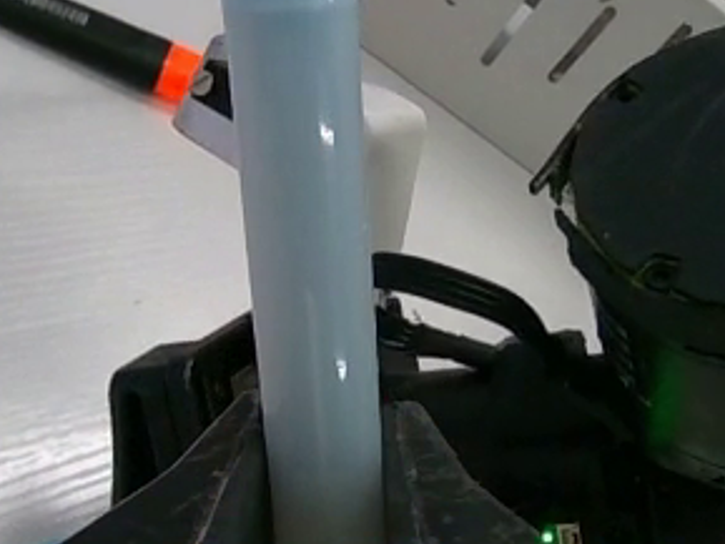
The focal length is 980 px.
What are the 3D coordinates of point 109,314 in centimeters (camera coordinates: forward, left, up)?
(34.5, 8.9, -1.5)

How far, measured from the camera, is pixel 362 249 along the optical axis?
0.118m

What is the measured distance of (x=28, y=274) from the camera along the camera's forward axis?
13.36 inches

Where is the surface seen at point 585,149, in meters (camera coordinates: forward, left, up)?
(0.145, -0.033, 0.018)

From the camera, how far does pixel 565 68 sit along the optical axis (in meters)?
0.474

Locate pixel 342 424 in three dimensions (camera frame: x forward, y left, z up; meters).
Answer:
(0.120, 0.002, -0.019)

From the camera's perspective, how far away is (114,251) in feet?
1.189

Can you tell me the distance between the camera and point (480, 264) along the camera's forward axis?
455 millimetres

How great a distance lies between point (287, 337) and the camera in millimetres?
118

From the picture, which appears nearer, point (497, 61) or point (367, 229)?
point (367, 229)

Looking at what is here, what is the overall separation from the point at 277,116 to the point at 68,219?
0.881ft

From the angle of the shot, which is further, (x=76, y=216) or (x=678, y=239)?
(x=76, y=216)

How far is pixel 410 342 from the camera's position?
0.229m

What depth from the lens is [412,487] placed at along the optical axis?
0.103 m

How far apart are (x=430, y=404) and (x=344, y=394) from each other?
8.3 centimetres

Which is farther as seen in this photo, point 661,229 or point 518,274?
point 518,274

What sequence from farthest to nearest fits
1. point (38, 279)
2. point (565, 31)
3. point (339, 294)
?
point (565, 31), point (38, 279), point (339, 294)

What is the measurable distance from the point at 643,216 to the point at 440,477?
0.049 metres

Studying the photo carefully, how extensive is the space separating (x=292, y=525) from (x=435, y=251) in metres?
0.343

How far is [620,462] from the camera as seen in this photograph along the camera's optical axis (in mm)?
183

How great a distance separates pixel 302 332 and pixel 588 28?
377mm

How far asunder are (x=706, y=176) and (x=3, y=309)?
0.843ft

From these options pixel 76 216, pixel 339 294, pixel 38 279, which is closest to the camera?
pixel 339 294
